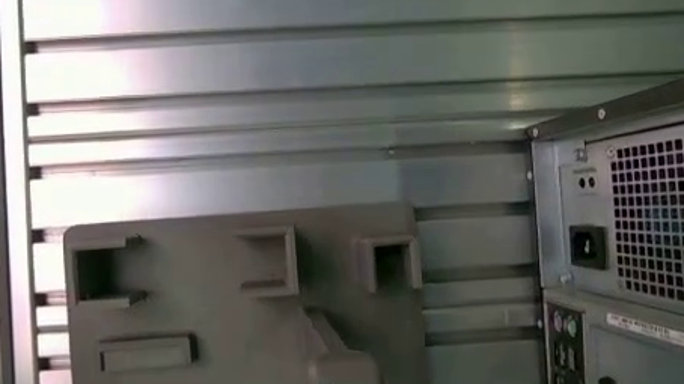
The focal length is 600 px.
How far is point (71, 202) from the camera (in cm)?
37.4
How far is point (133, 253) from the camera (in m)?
0.37
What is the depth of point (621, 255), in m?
0.31
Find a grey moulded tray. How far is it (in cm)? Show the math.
Location: (225, 339)
Opposite edges: (71, 365), (423, 342)
Apparent size = √((423 - 71)² + (365 - 342)²) = 353 px
Actual size ≈ 21.7 cm
Distance = focal length · actual size / apparent size = 600 · 21.7 / 353 = 36.9 cm
